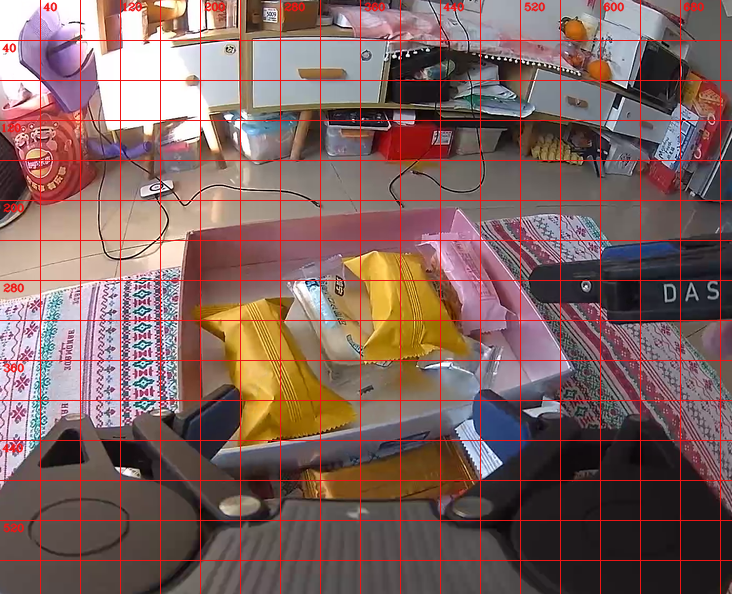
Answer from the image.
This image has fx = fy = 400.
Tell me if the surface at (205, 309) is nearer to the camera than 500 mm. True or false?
True
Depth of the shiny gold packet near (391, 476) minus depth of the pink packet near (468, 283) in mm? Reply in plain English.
Around -79 mm, I think.
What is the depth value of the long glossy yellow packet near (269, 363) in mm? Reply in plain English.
The camera is 226 mm from the long glossy yellow packet near (269, 363).
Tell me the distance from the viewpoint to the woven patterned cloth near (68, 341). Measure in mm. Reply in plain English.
256 mm or so.
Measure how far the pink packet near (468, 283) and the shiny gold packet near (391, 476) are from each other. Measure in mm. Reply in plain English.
Around 154 mm, point to point.
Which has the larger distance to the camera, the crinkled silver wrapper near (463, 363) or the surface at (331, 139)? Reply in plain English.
The surface at (331, 139) is the more distant one.
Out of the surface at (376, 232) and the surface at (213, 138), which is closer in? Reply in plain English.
I'd say the surface at (376, 232).
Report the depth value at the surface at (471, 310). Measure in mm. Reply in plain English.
Looks like 287 mm.
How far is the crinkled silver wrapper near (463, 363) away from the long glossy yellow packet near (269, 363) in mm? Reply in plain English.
About 134 mm, straight-line.
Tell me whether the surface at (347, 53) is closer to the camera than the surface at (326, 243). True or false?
False
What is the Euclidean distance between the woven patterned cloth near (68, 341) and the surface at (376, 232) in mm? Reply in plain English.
The distance is about 291 mm.
